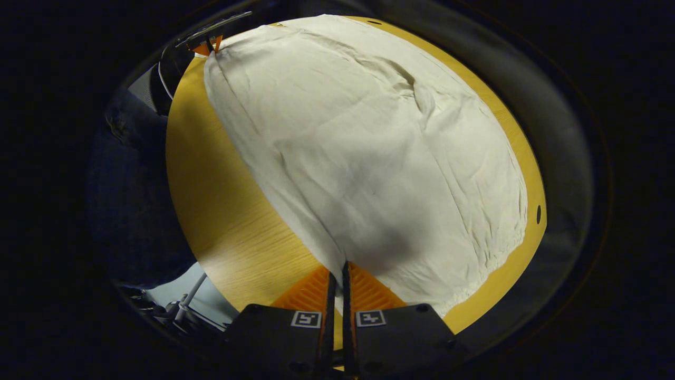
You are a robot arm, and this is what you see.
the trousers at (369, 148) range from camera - 14.7cm
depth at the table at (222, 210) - 14.1cm
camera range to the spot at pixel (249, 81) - 15.2cm
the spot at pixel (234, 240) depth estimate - 13.9cm
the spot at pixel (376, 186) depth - 14.7cm
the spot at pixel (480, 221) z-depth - 14.9cm
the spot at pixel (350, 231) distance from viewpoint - 14.2cm
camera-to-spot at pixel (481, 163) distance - 15.7cm
